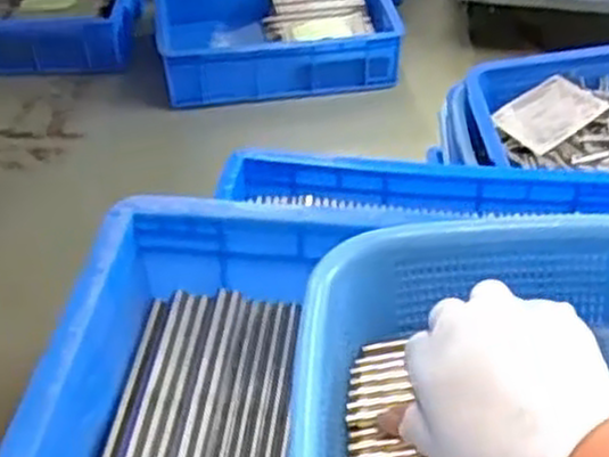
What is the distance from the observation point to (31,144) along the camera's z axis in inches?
55.00

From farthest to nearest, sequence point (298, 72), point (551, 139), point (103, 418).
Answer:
point (298, 72) → point (551, 139) → point (103, 418)

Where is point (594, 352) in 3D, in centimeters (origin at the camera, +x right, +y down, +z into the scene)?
(13.2, 5.6, 40.1)

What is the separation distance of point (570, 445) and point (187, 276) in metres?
0.27

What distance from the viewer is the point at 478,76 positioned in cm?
106.5

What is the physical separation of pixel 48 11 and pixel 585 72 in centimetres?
94.9

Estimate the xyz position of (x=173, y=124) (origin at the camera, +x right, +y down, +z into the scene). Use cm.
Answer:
(-22.9, -18.1, 155.7)

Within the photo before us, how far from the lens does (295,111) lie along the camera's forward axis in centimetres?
158.0

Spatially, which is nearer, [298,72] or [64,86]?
[298,72]

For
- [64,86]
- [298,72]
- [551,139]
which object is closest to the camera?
[551,139]

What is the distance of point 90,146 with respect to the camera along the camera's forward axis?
1465 mm

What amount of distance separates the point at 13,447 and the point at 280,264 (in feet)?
0.63

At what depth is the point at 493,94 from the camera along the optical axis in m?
1.08

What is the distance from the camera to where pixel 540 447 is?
36.0 cm

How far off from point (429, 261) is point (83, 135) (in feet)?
3.52

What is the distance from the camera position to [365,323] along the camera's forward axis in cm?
50.5

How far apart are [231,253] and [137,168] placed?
1006 mm

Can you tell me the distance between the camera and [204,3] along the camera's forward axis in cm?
163.2

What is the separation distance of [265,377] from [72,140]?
1039mm

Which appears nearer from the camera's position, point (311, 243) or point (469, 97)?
point (311, 243)

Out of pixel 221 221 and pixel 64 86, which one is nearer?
pixel 221 221

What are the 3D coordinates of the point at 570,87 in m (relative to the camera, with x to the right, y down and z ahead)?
(0.316, -0.167, 1.046)

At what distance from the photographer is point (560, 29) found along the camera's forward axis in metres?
1.64
